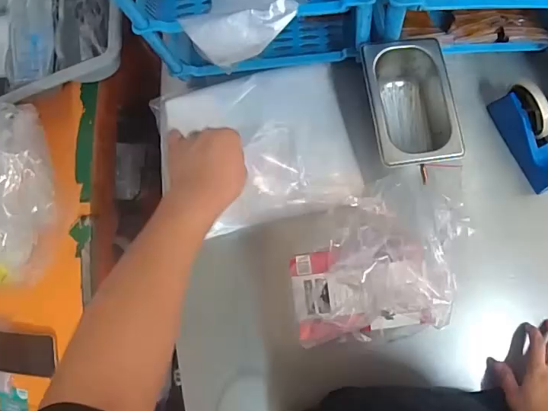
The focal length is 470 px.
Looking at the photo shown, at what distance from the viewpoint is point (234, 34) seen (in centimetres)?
55.6

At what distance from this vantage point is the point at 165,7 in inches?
23.22

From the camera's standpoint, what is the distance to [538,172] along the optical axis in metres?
0.604

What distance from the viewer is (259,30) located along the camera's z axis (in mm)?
551

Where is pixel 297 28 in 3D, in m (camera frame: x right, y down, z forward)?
(0.032, -0.291, 0.731)

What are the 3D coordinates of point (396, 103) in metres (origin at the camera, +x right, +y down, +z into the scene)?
(0.182, -0.158, 0.686)

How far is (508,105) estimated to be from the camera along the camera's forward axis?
618 mm

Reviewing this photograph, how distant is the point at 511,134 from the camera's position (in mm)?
636

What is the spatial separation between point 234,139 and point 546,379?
20.22 inches

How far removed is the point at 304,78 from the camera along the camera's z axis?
0.695 m

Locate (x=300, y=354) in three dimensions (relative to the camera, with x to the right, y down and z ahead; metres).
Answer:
(0.035, 0.210, 0.640)

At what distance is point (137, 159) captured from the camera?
1381mm

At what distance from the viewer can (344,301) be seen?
573 millimetres
